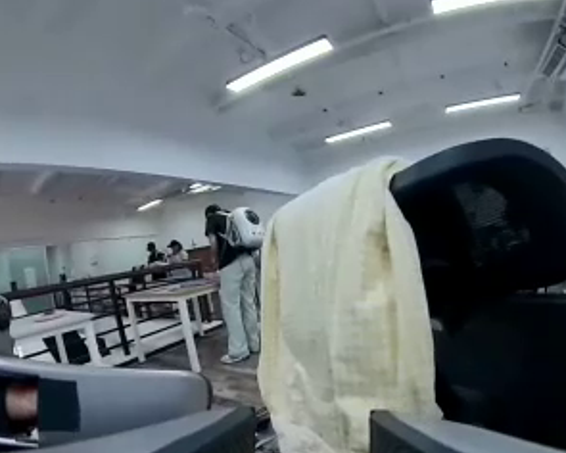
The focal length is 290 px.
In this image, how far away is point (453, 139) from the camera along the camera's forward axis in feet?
16.02

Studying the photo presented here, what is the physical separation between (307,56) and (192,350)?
2.90 metres

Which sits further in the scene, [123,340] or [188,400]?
[123,340]

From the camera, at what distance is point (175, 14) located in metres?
2.68

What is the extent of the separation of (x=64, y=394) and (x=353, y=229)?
6.43 inches

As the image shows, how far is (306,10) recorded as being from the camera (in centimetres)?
292.5

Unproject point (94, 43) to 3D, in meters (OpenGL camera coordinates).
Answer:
(-2.093, 2.067, -2.737)

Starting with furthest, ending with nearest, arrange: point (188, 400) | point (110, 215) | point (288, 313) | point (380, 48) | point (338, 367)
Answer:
point (110, 215), point (380, 48), point (288, 313), point (338, 367), point (188, 400)

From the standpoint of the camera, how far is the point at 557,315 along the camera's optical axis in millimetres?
164

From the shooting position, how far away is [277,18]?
300.6 cm

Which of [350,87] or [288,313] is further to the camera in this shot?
[350,87]

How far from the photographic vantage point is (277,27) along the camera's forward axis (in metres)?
3.16

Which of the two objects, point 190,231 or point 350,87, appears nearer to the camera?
point 350,87

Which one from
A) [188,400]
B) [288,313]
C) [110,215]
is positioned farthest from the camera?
[110,215]

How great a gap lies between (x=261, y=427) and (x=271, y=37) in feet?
12.77

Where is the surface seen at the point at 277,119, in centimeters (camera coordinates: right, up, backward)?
(-12.0, 192.8, -518.0)

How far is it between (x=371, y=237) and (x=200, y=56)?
13.040 ft

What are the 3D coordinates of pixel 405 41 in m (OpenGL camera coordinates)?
(1.496, 2.412, -3.244)

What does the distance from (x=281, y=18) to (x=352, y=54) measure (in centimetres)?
105.0

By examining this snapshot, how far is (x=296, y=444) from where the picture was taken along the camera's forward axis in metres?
0.20

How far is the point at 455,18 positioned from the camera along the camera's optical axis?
2794 mm

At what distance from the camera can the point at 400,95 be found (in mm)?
4595

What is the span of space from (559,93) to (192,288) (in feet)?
20.58
